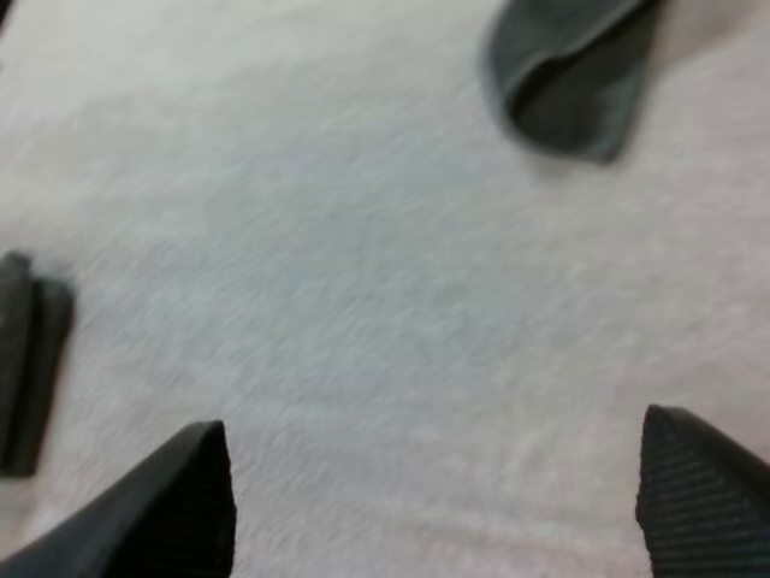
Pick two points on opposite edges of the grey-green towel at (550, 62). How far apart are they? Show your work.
True size ≈ 9.3 cm
Edges: (489, 47), (640, 85)
Size in the image = √((640 - 489)² + (85 - 47)²) = 156 px
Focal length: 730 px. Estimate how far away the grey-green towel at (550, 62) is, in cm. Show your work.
Distance from the camera = focal length × true size / size in the image = 730 × 9.3 / 156 = 43.5 cm
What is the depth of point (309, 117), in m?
0.542
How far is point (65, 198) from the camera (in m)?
0.621
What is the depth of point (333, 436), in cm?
43.3
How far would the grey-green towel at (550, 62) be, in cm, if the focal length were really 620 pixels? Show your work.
Distance from the camera = focal length × true size / size in the image = 620 × 9.3 / 156 = 37.0 cm
